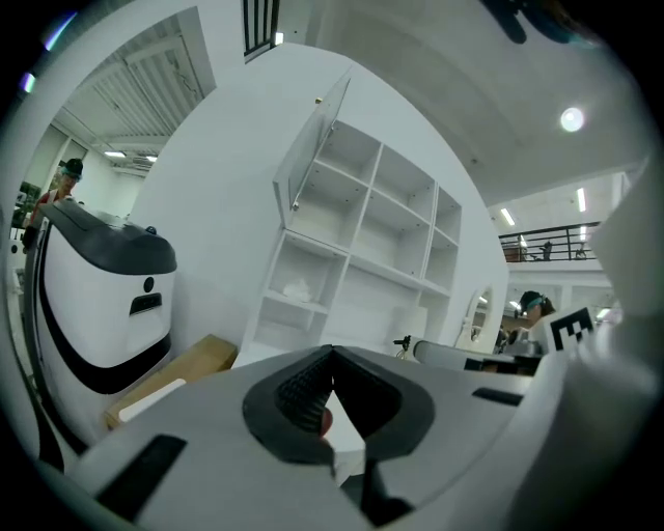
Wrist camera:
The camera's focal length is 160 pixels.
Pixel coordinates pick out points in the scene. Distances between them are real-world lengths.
> How far does point <353, 253> sit from point <302, 336>?
approx. 58.0 cm
> Estimate how far point <397, 242> lies from point <439, 227> in the physical scene.
approx. 41.0 cm
> Does point <353, 253> sit beyond the 170 cm mark from the camera?
no
